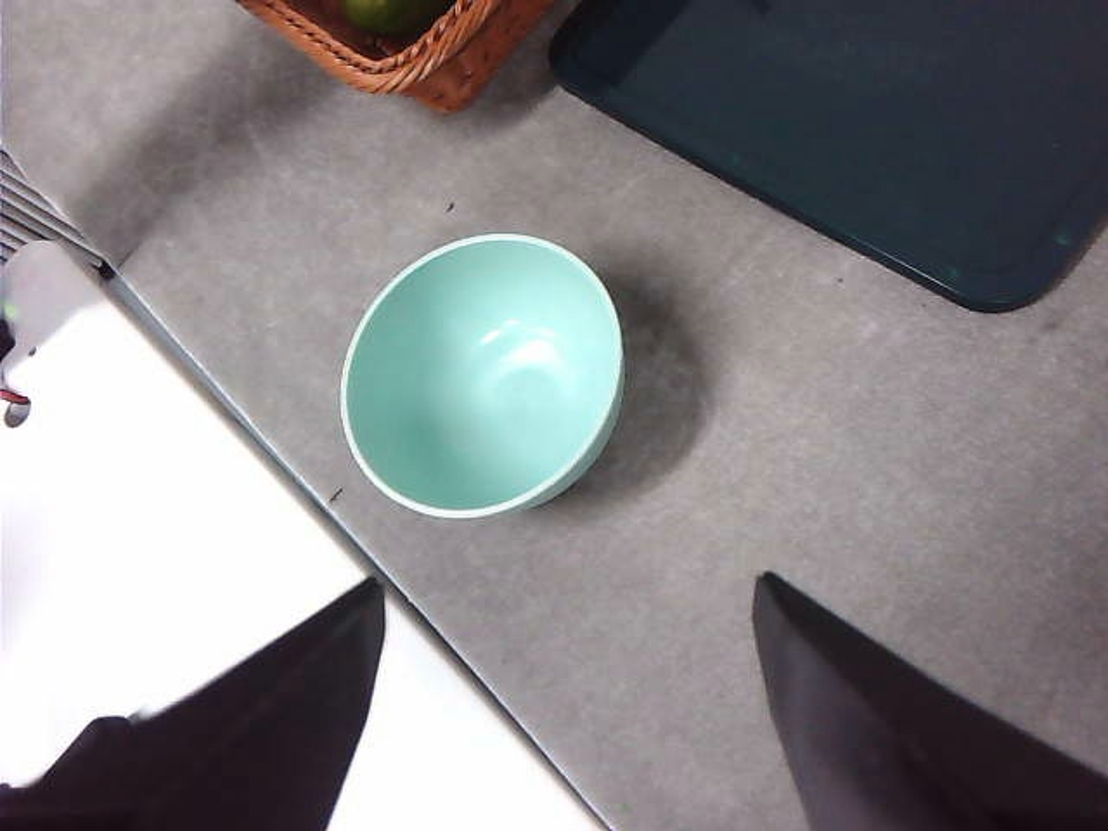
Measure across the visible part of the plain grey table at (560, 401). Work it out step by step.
Actual size ≈ 32.1 cm
Edge pixels: (560, 90), (560, 767)
Apparent size = 767 - 90 = 677 px
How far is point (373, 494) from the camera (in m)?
0.370
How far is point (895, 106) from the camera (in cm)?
34.2
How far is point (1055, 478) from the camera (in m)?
0.284
